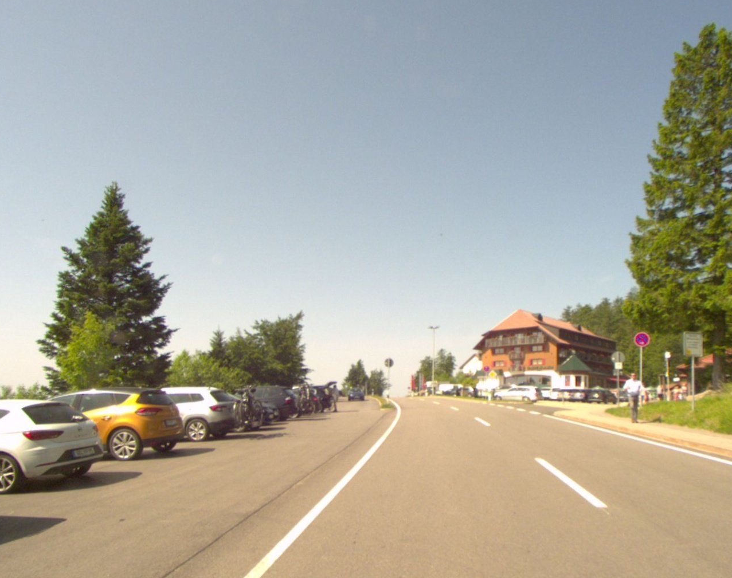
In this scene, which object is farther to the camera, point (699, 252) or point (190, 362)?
point (190, 362)

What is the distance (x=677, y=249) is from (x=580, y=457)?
19848 millimetres

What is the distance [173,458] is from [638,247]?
83.8ft

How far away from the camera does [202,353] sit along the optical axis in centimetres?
4711

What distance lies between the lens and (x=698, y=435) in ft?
46.2

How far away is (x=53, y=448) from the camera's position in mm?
7858

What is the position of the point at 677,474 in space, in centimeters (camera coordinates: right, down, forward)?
(543, 322, 855)

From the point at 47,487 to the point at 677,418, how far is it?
1823 cm

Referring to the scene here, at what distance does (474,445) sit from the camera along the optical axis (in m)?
12.7

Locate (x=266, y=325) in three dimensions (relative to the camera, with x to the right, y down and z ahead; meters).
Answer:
(-9.82, 3.86, 52.30)

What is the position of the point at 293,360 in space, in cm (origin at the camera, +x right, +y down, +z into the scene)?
(-740, 747, 5283)

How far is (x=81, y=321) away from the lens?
2273 centimetres

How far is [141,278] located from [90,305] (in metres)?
2.61

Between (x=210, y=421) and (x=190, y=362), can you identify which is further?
(x=190, y=362)

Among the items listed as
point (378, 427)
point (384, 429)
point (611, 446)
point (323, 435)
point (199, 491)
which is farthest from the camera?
point (378, 427)

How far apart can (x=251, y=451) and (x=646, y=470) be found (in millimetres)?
8830

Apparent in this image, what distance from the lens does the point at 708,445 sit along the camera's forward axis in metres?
11.4

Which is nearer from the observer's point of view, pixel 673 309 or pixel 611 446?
pixel 611 446

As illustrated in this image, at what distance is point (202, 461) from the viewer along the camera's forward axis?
11.0 m

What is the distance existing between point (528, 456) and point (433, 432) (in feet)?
19.0

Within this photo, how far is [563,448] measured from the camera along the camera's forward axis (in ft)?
39.2

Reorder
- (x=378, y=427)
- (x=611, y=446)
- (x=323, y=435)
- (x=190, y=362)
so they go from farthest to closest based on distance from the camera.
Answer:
(x=190, y=362) > (x=378, y=427) > (x=323, y=435) > (x=611, y=446)

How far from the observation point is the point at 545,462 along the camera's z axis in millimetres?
9879
